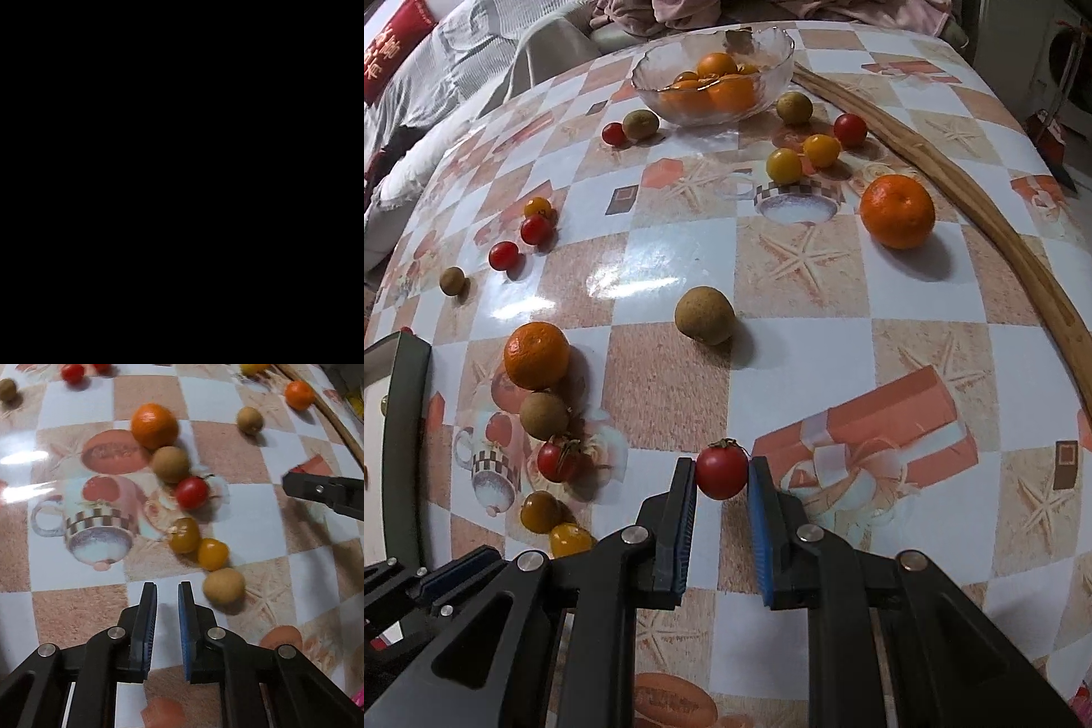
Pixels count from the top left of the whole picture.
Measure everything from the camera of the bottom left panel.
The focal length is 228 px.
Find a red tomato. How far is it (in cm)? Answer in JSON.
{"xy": [192, 492], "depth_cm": 14.6}
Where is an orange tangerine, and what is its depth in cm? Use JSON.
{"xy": [154, 426], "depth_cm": 14.0}
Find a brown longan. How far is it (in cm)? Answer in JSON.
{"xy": [223, 585], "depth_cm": 13.7}
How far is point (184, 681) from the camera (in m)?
0.133
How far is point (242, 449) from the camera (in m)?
0.186
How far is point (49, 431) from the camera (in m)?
0.155
